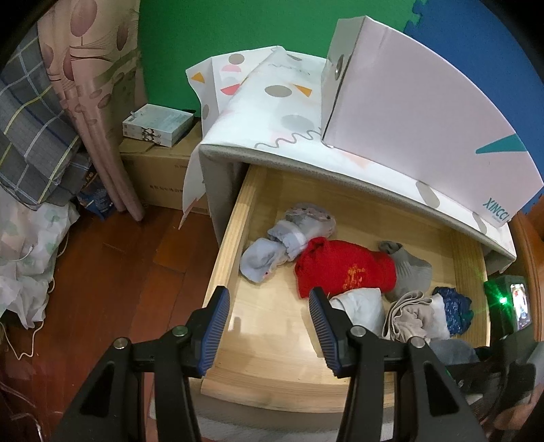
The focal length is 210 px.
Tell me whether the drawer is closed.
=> No, it's open.
So how far away from us is the point near column 418, row 102 in this picture? Reply in plain English.
=> It's 3.8 in away.
How far away from the viewer does the point near column 272, row 252 sit? Reply in plain English.
=> I'd say 8.8 in.
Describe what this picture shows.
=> A black gripper reaches toward an open wooden drawer holding several bundles of folded or rolled fabric, beneath a patterned surface with a large white box on it.
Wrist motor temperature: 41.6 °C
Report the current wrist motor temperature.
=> The wrist motor temperature is 41.6 °C.
how far apart the wooden drawer near column 235, row 238 and the point near column 272, row 252
Reply in plain English.
=> Estimated: 2.2 in.
I'm trying to tell which is farther from the camera, the cardboard box near column 160, row 180 or the wooden drawer near column 235, row 238. Reply in plain English.
=> The cardboard box lies farther out.
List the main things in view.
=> Drawer, fabric bundles, white box, cardboard box, curtain, black gripper
